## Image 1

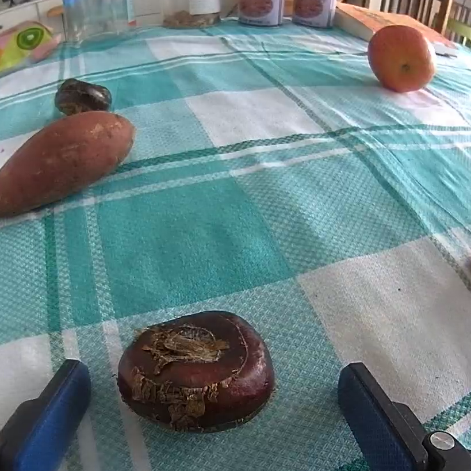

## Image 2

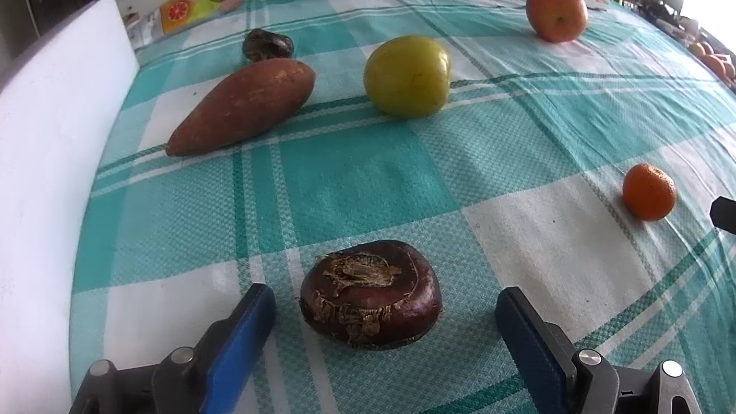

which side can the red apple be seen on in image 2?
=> right
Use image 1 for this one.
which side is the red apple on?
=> right
